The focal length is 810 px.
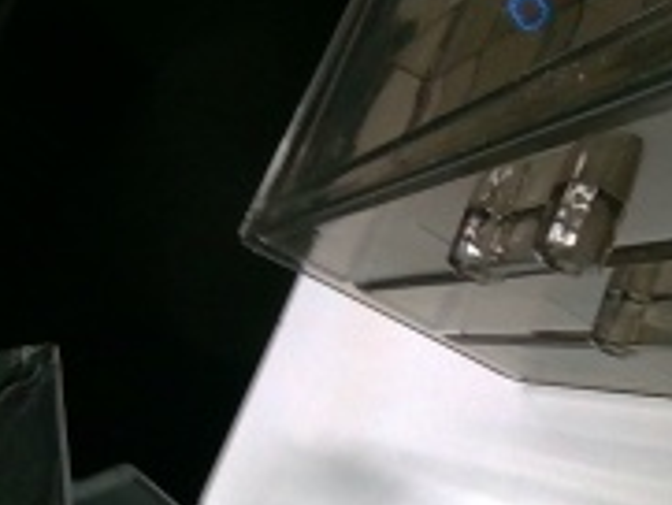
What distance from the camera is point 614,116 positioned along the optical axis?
9.9 centimetres

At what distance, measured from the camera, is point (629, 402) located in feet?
0.716

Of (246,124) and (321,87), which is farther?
(246,124)

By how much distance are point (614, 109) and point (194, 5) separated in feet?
3.886

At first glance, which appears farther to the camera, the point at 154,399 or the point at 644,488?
the point at 154,399

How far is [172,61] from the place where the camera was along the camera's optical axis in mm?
1192

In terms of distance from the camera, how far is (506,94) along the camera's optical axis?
12.1cm

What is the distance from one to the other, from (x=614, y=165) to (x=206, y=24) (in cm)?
116.9

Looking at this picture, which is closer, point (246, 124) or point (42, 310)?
point (42, 310)

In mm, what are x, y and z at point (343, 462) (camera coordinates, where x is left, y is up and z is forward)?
(-4, -96, 365)

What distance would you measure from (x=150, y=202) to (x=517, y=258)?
3.535 feet

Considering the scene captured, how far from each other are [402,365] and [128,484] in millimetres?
135

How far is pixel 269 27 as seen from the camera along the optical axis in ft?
4.074

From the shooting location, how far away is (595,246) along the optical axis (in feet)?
0.392

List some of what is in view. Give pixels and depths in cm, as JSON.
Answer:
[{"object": "handles", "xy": [547, 220], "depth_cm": 12.3}]

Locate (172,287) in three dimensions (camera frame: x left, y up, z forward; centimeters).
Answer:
(23.4, -5.2, 117.2)

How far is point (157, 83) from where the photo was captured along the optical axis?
3.877ft

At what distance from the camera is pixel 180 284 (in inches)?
46.29
